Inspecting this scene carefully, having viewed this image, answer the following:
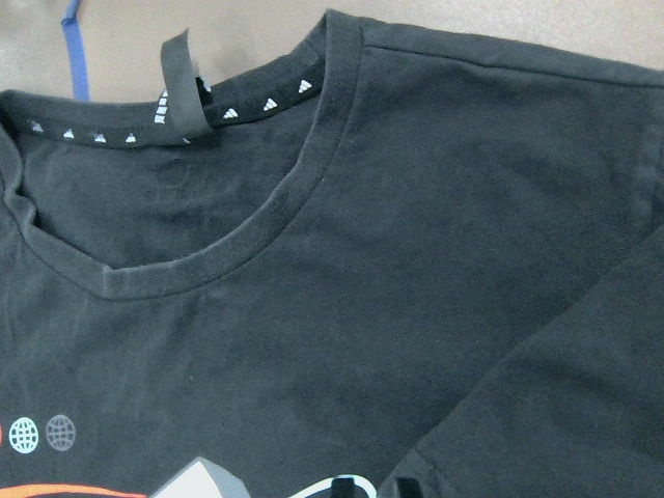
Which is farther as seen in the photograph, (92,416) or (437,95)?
(92,416)

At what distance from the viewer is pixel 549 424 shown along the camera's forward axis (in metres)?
0.173

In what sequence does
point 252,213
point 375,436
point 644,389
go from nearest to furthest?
point 644,389
point 375,436
point 252,213

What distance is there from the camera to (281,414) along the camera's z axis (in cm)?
20.7

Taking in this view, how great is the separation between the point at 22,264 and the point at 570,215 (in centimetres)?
26.7

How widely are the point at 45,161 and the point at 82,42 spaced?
0.069 m

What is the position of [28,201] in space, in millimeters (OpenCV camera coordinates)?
(-163, -24, 256)

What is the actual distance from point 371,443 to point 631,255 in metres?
0.124

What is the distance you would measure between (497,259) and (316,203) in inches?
3.19

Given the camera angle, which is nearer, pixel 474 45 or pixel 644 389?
pixel 644 389

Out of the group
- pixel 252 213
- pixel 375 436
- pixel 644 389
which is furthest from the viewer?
pixel 252 213

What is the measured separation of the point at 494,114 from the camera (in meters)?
0.204

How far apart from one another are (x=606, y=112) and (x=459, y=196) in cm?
6.6

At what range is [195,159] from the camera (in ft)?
0.779

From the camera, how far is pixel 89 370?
9.20 inches

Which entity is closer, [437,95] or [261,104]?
[437,95]

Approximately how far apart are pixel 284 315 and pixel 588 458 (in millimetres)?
126

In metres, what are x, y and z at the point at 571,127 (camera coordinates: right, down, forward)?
(0.097, -0.049, 0.195)

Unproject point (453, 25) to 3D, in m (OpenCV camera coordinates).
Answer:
(0.054, -0.100, 0.217)

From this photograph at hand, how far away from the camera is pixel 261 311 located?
215mm

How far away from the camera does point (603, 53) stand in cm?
20.0

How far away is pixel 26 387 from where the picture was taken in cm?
24.2

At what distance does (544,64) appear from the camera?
20.1 centimetres
